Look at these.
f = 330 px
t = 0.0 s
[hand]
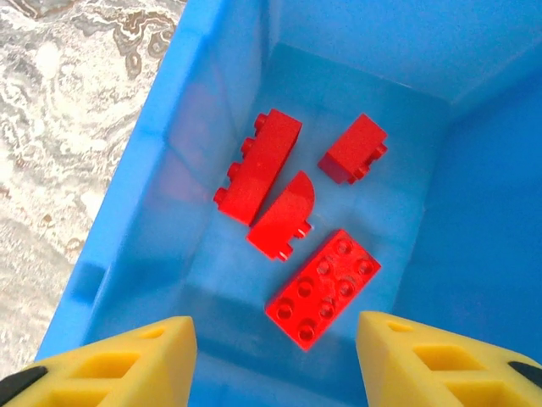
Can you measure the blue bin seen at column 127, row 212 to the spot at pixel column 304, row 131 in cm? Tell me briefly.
I get 14.2 centimetres.
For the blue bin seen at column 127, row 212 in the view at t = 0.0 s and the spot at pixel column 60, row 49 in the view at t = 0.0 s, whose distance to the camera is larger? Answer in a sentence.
The spot at pixel column 60, row 49 in the view at t = 0.0 s lies farther out.
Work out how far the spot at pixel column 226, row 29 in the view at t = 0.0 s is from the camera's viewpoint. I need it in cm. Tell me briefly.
I'd say 12.1 centimetres.
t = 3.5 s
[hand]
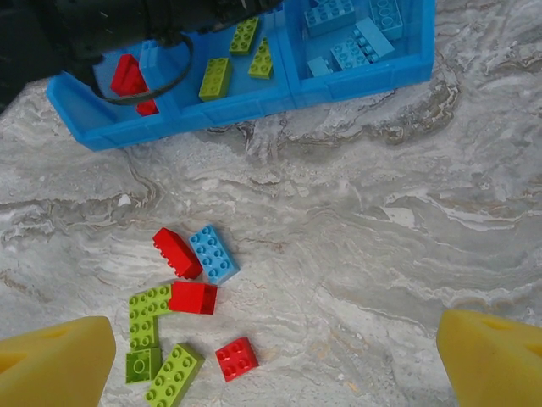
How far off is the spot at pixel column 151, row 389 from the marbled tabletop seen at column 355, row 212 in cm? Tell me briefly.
roughly 28.5 centimetres
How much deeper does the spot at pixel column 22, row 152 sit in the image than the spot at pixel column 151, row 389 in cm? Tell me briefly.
Roughly 22.7 centimetres.
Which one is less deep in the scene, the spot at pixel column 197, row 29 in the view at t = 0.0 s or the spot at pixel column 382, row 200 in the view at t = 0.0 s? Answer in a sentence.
The spot at pixel column 197, row 29 in the view at t = 0.0 s is closest.
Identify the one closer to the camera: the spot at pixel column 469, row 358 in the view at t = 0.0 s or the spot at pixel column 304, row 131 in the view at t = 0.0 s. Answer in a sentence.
The spot at pixel column 469, row 358 in the view at t = 0.0 s is closer.
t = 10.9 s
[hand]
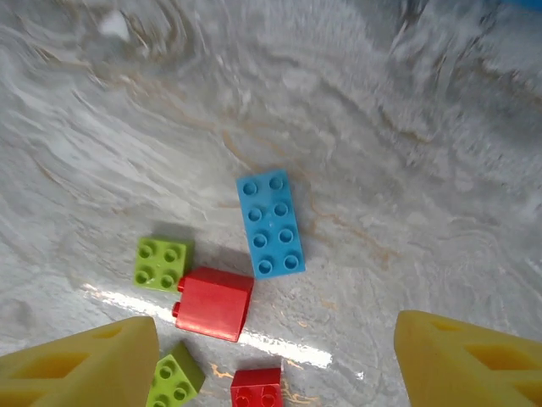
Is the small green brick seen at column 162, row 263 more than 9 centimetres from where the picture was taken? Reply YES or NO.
YES
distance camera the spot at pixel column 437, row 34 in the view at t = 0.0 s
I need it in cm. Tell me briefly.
Roughly 16.7 centimetres.
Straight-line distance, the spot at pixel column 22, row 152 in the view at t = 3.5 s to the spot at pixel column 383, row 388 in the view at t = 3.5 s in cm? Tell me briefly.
Roughly 65.3 centimetres in a straight line.
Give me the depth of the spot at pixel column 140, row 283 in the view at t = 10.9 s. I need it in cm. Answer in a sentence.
The spot at pixel column 140, row 283 in the view at t = 10.9 s sits about 20.5 centimetres away.
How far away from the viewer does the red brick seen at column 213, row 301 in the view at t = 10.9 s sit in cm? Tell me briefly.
19.2 centimetres.
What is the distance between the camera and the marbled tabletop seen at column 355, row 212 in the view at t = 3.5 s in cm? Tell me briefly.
Roughly 36.4 centimetres from the viewpoint.
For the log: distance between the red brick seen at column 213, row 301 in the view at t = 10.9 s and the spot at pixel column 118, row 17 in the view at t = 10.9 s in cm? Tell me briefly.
My estimate is 20.2 centimetres.
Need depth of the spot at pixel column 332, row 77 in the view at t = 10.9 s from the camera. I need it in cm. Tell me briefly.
It's roughly 21.7 centimetres from the lens.
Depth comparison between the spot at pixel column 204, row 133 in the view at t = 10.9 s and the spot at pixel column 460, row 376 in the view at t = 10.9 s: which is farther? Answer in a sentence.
That's the spot at pixel column 204, row 133 in the view at t = 10.9 s.
